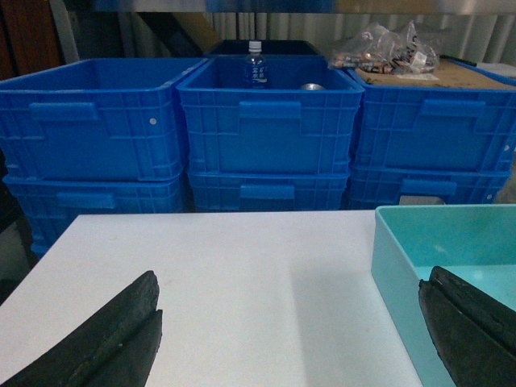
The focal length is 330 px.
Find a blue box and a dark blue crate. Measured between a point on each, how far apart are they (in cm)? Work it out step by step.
Blue box: pixel (284, 129), depth: about 57.1 cm
Dark blue crate: pixel (411, 128), depth: about 60.5 cm
Offset in the image plane: about 23.9 cm
Depth offset = 60.5 - 57.1 = 3.4 cm
Total distance = sqrt(offset in the image plane^2 + depth offset^2) = sqrt(23.9^2 + 3.4^2) = 24.1 cm
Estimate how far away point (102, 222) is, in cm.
56.5
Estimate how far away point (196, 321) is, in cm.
39.2
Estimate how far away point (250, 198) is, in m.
0.634
